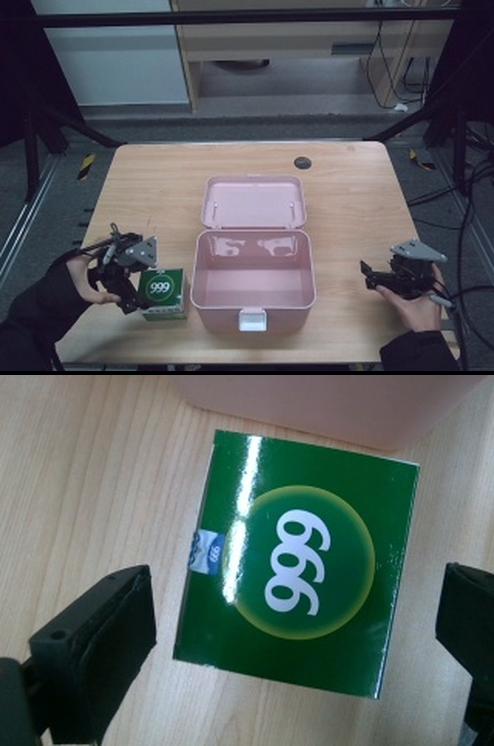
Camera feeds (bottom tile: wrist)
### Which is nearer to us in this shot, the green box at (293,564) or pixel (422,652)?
green box at (293,564)

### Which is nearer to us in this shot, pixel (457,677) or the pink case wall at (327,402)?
pink case wall at (327,402)

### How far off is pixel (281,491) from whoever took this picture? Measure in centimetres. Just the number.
12.0

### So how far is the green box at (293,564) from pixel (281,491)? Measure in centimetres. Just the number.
2.6

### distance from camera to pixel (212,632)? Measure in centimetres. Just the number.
12.1

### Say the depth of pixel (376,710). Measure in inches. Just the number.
7.5

